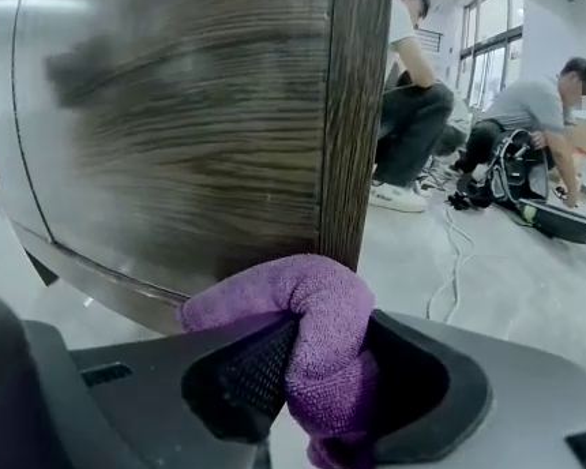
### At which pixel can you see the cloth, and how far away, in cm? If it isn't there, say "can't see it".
<314, 327>, 9.0 cm

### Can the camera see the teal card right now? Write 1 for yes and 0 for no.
0

